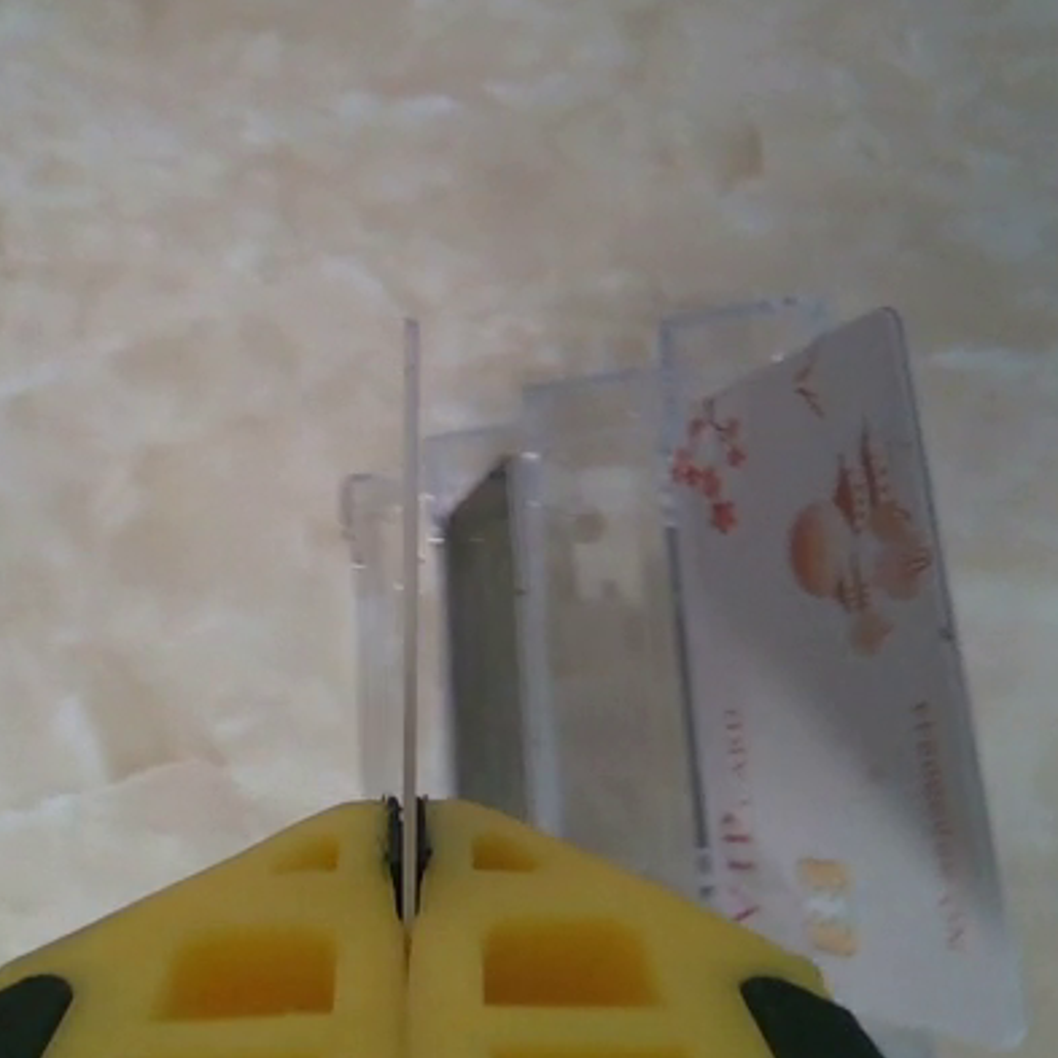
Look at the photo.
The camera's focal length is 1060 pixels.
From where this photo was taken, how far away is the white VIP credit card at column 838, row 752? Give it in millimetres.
136 millimetres

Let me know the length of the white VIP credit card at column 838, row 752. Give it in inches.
3.4 inches

